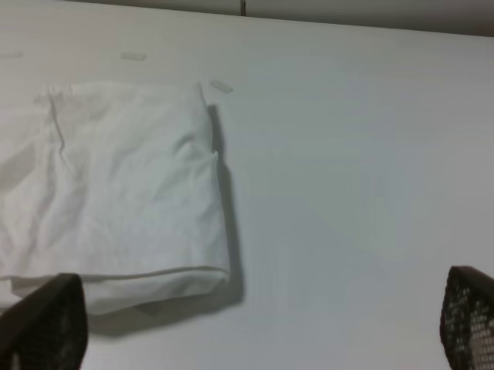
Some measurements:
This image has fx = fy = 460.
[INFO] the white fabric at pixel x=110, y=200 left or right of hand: left
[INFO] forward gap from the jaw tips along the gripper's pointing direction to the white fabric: 28 centimetres
